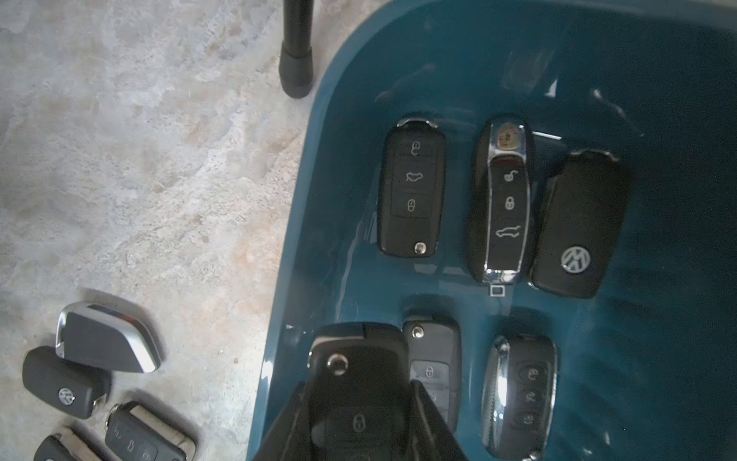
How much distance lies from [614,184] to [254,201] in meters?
0.201

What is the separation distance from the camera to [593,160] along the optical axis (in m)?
0.126

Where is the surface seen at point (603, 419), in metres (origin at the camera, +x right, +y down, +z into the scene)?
(0.120, 0.081, 0.126)

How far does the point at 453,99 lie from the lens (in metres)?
0.134

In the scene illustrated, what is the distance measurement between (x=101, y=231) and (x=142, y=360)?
0.097 meters

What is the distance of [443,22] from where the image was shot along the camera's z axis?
92mm

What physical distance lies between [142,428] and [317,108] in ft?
0.796

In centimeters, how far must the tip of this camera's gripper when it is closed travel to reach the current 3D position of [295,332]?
4.0

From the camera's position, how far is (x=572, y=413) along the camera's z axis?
14.1cm

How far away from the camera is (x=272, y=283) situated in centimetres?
17.9

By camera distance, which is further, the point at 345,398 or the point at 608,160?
the point at 608,160

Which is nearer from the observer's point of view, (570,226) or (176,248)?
(570,226)

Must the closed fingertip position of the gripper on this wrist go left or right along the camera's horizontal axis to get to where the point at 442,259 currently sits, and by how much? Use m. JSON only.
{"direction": "right", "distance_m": 0.049}

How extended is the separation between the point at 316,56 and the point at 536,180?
146mm

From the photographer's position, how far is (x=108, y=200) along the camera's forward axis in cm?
19.5

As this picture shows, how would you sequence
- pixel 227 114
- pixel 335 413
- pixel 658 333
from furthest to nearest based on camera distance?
pixel 227 114, pixel 658 333, pixel 335 413

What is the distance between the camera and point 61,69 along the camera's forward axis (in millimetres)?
190

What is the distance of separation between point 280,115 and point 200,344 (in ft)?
0.538

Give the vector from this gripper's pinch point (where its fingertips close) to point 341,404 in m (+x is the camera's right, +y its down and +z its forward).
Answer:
(-0.007, 0.001, -0.008)

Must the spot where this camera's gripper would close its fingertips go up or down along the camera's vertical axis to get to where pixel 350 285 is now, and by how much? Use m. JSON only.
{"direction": "up", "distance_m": 0.025}

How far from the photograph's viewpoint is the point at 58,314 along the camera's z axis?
212mm

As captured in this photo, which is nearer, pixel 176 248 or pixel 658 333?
pixel 658 333

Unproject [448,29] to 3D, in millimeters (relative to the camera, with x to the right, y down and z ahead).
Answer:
(33, -72, 94)

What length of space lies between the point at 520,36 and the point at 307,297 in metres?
0.128

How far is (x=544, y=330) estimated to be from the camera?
0.486ft

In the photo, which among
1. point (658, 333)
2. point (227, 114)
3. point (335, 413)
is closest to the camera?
point (335, 413)

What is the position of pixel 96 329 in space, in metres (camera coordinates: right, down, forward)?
(-0.191, 0.060, 0.188)
